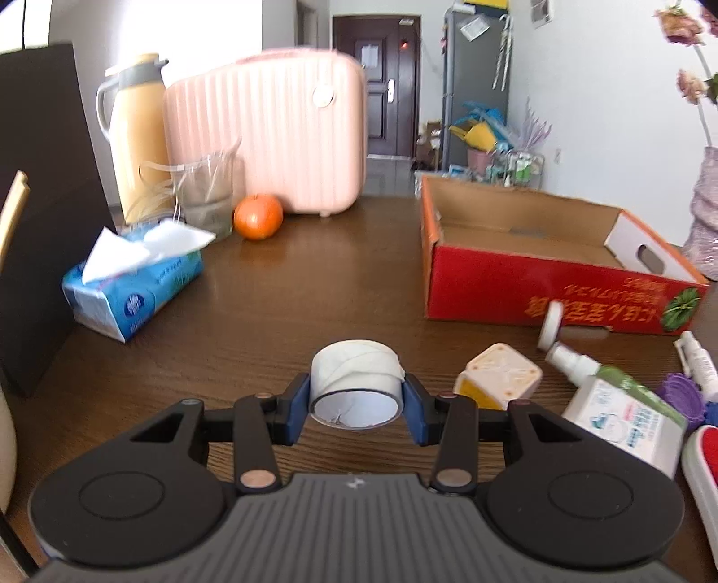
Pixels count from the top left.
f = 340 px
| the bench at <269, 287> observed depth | 329 millimeters |
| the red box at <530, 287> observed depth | 248 millimeters |
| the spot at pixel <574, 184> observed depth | 1344 millimeters |
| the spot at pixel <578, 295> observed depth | 244 millimeters |
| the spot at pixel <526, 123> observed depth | 1954 millimeters |
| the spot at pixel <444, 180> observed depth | 427 millimeters |
